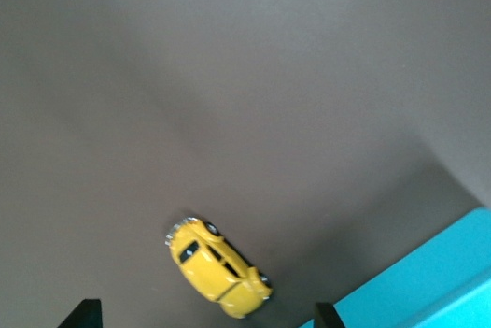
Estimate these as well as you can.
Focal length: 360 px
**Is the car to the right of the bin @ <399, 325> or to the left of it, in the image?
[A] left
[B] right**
A

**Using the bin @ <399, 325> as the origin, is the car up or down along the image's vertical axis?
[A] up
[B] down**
A

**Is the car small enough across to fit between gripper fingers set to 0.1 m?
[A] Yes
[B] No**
A

